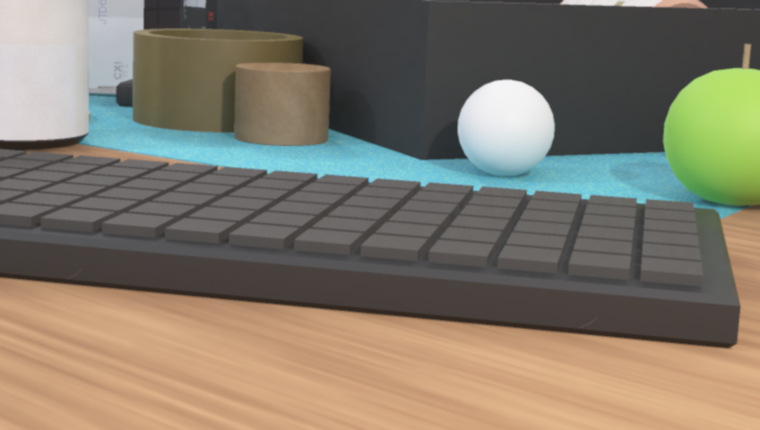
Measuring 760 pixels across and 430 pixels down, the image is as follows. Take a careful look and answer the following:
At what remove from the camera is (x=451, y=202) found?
1.423ft

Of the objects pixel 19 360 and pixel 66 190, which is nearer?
pixel 19 360

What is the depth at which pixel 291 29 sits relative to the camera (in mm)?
765

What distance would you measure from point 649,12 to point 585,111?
6.1cm

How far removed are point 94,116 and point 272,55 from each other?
114 millimetres

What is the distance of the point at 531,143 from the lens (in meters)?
0.571

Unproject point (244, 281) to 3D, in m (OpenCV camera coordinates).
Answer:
(-0.037, 0.018, 0.362)

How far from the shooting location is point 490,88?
1.895ft

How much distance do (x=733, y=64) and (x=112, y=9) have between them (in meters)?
0.402

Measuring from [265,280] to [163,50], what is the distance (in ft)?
1.162

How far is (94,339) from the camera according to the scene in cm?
32.4

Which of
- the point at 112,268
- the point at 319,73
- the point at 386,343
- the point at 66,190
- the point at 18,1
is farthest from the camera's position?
the point at 319,73

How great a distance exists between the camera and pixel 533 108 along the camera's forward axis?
57.1 centimetres

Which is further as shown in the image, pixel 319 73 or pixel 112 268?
pixel 319 73

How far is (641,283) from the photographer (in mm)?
346

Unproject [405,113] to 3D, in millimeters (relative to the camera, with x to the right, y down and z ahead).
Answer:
(12, -49, 640)

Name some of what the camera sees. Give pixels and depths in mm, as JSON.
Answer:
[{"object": "cylinder", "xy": [281, 104], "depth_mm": 649}, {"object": "ball", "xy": [505, 128], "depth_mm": 567}]

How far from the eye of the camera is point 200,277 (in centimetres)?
36.5
